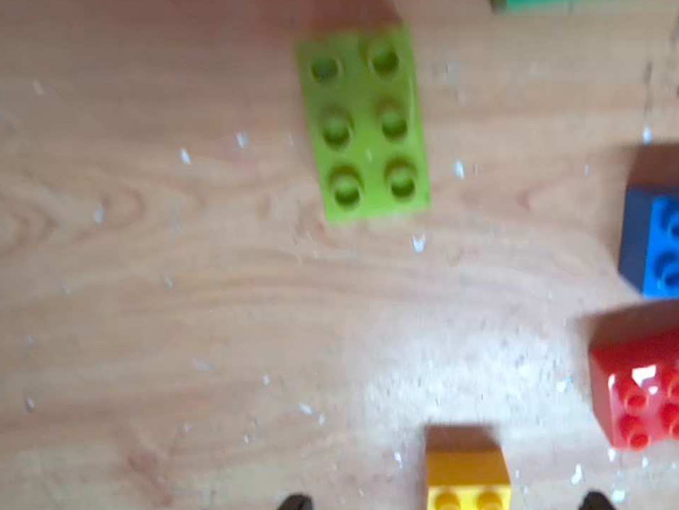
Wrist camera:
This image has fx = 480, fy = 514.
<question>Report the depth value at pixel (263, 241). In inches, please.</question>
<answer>It's 6.6 in away.</answer>
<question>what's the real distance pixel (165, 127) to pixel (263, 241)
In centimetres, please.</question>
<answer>Looks like 4.3 cm.</answer>
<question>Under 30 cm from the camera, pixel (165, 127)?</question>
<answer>Yes</answer>
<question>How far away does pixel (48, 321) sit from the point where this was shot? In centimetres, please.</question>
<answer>Looks like 18.4 cm.</answer>
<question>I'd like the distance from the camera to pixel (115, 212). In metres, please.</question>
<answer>Around 0.169 m.</answer>
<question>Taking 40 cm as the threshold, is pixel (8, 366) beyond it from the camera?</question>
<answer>No</answer>
